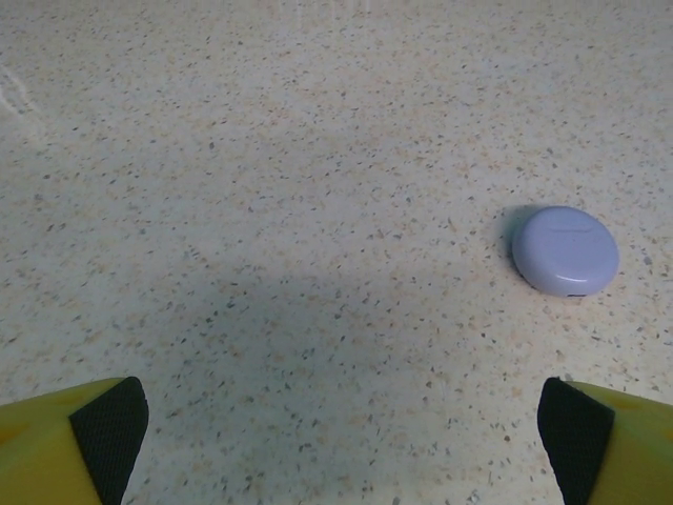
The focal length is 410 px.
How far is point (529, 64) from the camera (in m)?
0.297
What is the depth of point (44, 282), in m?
0.211
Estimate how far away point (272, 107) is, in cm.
27.5
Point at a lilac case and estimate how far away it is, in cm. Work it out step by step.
Pixel: (565, 248)
Opposite edges: (510, 251), (617, 251)
Span in the image = 617 − 510 = 107 px
Physical span ≈ 5.0 cm
Distance from the camera = focal length × physical span / span in the image = 410 × 5.0 / 107 = 19.2 cm
